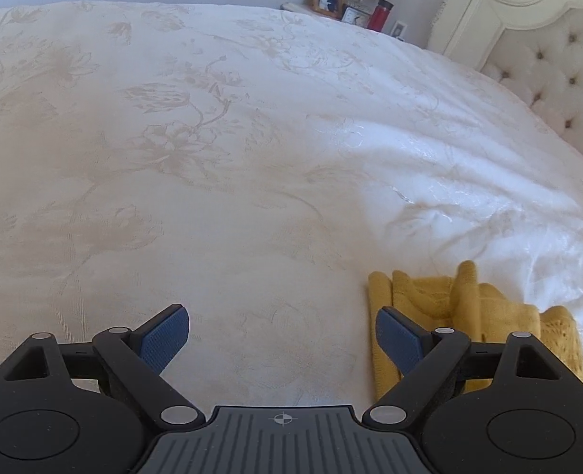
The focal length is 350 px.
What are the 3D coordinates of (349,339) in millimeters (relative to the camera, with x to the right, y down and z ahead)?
(34, 59, 195)

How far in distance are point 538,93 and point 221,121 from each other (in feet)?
4.388

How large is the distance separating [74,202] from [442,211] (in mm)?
318

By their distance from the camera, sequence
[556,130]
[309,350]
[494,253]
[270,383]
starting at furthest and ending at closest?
[556,130], [494,253], [309,350], [270,383]

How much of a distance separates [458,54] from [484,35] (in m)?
0.146

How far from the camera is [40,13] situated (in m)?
0.262

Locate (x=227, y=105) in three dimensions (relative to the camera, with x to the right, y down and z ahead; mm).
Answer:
(-57, -119, 302)

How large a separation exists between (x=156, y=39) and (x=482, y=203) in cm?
42.5

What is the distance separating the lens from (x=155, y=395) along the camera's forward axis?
65 millimetres

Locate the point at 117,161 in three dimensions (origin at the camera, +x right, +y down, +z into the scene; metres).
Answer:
(-0.118, -0.051, 0.216)

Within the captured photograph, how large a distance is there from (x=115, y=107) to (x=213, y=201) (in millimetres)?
122

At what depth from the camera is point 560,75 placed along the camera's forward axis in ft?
3.066

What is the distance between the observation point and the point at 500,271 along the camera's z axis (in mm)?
311

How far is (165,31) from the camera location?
350mm

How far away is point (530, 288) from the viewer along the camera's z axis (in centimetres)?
31.7

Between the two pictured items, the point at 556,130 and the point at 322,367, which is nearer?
the point at 322,367

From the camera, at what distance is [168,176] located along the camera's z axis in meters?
0.225

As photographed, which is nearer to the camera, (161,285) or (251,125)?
(161,285)

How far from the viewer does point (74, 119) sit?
0.717ft

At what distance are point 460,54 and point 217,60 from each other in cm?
128.5

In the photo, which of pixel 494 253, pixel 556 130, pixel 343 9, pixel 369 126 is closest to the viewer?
pixel 494 253

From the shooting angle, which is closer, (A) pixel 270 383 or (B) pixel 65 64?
(A) pixel 270 383

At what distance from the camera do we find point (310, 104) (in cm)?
36.1
